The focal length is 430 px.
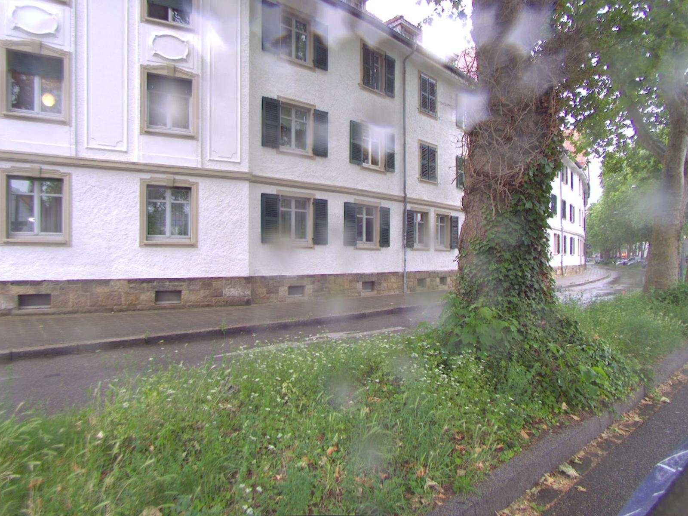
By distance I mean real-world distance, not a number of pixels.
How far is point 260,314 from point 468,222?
23.0 ft

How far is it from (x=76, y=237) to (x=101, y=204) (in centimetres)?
102

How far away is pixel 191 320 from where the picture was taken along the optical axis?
9856 mm

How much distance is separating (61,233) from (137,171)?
2422 mm

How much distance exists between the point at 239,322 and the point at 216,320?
0.64 m

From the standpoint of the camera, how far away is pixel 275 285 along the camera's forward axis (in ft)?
44.2

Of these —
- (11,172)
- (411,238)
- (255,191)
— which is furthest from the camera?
(411,238)

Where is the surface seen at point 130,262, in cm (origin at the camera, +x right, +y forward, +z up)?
(-577, 1132, -11)

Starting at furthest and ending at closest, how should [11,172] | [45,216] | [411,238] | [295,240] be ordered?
[411,238] → [295,240] → [45,216] → [11,172]

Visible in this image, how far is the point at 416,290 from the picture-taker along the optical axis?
1832 cm

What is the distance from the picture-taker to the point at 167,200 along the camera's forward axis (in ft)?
38.9

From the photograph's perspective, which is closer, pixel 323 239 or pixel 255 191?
pixel 255 191

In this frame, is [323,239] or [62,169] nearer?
[62,169]

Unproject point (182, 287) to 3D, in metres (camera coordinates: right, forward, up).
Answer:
(-4.54, 11.81, -0.80)

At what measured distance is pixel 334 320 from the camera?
11176 millimetres

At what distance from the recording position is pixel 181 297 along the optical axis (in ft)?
38.9

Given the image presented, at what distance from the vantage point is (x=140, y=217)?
37.4 ft

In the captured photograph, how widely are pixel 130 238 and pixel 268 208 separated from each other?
4.07 m

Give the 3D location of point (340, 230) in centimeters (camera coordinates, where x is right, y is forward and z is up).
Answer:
(-14, 1530, 94)

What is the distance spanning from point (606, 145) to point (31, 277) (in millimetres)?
21582

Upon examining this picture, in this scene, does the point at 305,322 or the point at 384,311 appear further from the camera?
the point at 384,311

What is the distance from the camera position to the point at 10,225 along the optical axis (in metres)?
10.3

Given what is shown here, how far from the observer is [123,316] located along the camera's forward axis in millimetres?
10334
